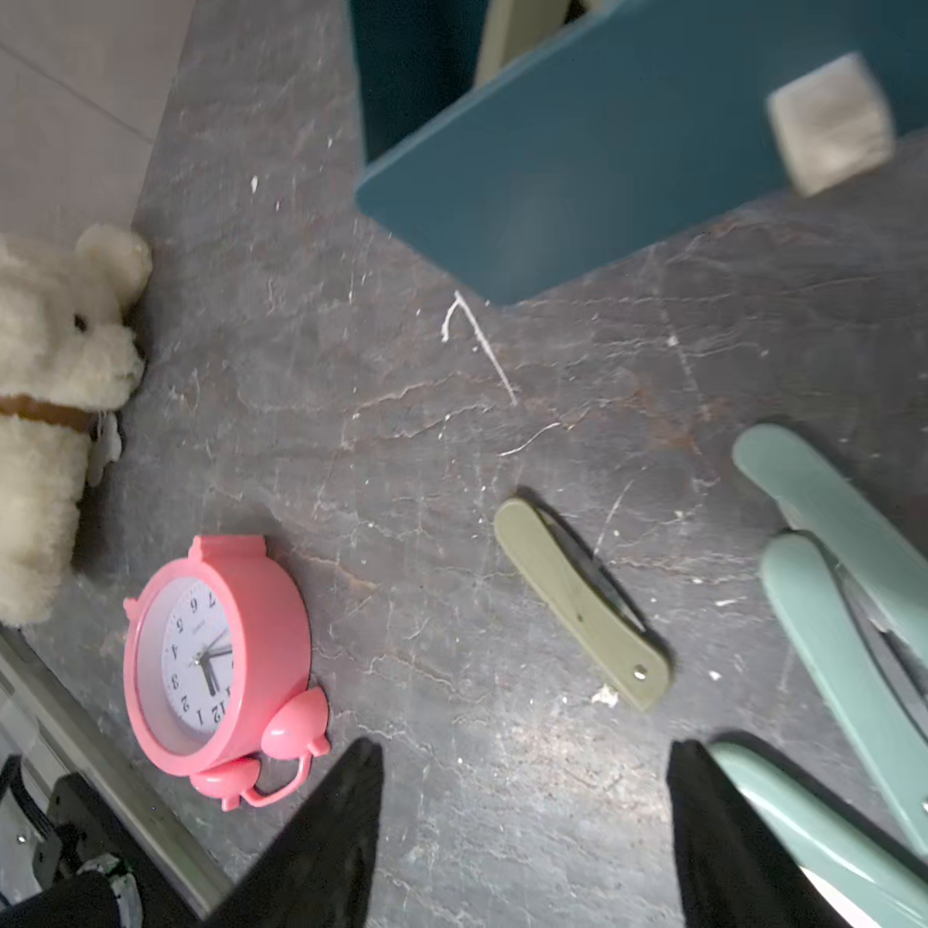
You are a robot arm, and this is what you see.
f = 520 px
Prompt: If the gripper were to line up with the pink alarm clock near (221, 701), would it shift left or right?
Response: left

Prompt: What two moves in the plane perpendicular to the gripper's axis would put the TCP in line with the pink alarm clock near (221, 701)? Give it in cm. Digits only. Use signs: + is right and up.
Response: [-16.6, -14.0]

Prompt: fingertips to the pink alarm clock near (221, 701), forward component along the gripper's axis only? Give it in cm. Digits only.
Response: 13.2

